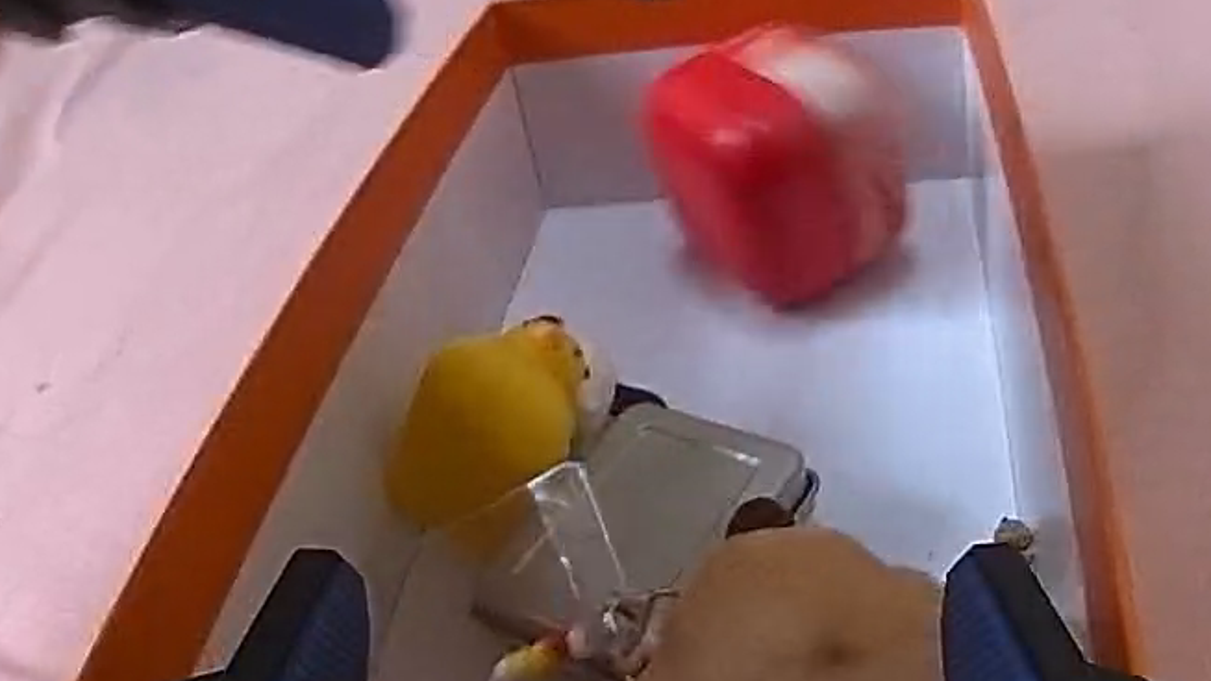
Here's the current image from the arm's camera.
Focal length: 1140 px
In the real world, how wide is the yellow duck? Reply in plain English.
About 3.0 cm, judging by the image.

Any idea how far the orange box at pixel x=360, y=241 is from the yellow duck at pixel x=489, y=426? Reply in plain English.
About 4.8 cm apart.

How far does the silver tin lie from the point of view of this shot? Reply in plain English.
Approximately 20.3 cm.

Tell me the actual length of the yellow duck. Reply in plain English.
Roughly 4.9 cm.

